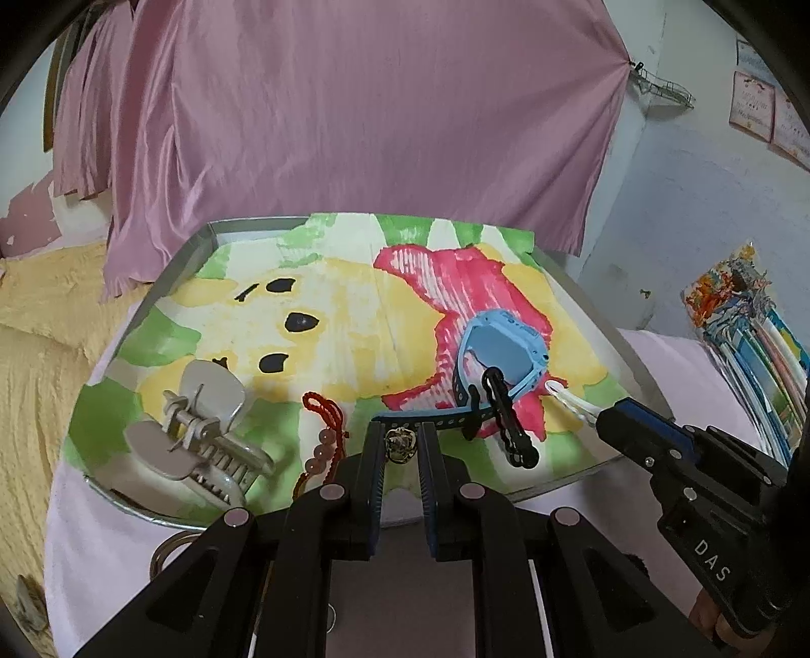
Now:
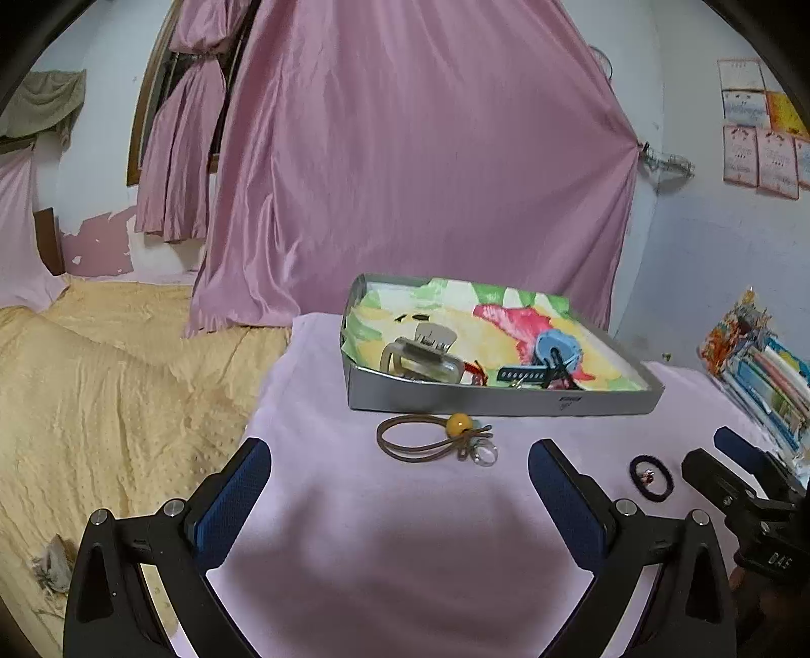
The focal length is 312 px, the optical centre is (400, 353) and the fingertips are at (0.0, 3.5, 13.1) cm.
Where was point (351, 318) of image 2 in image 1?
[153, 317]
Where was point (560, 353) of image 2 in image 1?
[502, 377]
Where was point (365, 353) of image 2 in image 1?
[149, 397]
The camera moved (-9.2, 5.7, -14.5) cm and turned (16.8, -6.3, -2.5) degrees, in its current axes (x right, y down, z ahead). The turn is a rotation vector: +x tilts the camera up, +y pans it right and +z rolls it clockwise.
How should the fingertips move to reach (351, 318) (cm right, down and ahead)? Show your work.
Match in image 1: (153, 317)
Lens distortion: too large to triangulate
Depth by eye ≈ 30.5 cm
Right of the camera = (x - centre x) · depth / focal length = (351 - 400) · 30.5 / 312 = -4.8 cm
Down from the camera = (y - centre y) · depth / focal length = (318 - 353) · 30.5 / 312 = -3.4 cm
Offset = (right, down, depth) - fingertips = (-4.8, -3.4, 30.5) - (0.0, 3.5, 13.1) = (-4.8, -6.9, 17.4) cm
If I closed now, would that point be between the fingertips? no
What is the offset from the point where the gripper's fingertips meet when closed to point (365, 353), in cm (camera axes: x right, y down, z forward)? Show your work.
Match in image 1: (149, 397)
Lens distortion: too large to triangulate
Depth by eye ≈ 27.7 cm
Right of the camera = (x - centre x) · depth / focal length = (365 - 400) · 27.7 / 312 = -3.1 cm
Down from the camera = (y - centre y) · depth / focal length = (353 - 353) · 27.7 / 312 = 0.0 cm
Offset = (right, down, depth) - fingertips = (-3.1, 0.0, 27.7) - (0.0, 3.5, 13.1) = (-3.1, -3.5, 14.6) cm
If I closed now, would that point be between the fingertips? no
